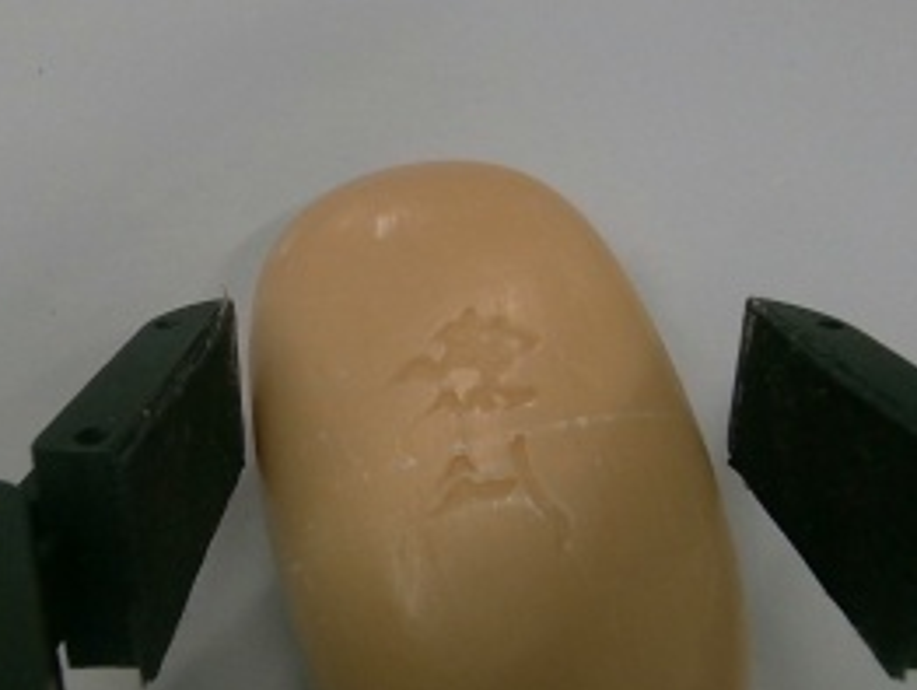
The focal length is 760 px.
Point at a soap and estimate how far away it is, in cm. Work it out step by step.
Pixel: (498, 446)
Edge pixels: (265, 470), (697, 434)
Apparent span = √((697 - 265)² + (470 - 434)²) = 433 px
Physical span ≈ 4.9 cm
Depth = focal length × physical span / apparent span = 760 × 4.9 / 433 = 8.6 cm
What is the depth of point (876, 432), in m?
0.071
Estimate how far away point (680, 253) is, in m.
0.133
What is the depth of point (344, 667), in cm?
8.5
